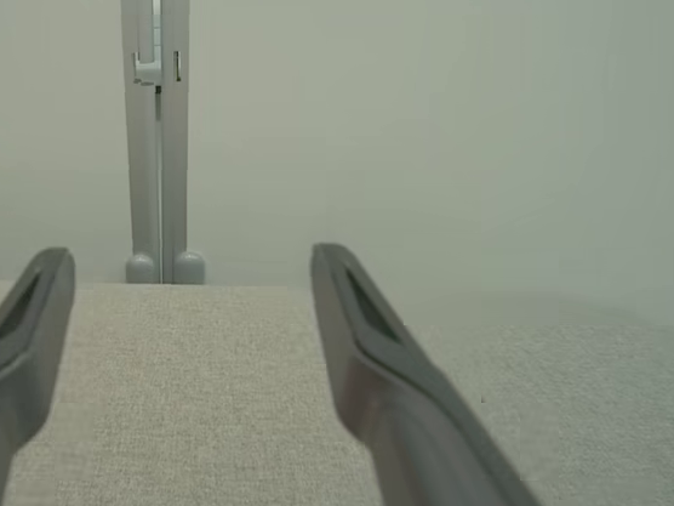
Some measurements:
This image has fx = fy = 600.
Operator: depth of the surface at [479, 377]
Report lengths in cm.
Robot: 40.0 centimetres
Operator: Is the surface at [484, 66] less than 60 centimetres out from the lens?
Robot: nope
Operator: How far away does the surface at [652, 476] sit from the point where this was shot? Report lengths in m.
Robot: 0.348 metres
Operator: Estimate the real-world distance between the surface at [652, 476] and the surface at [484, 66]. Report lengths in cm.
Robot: 52.2 centimetres
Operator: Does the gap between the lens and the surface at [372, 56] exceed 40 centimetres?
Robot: yep
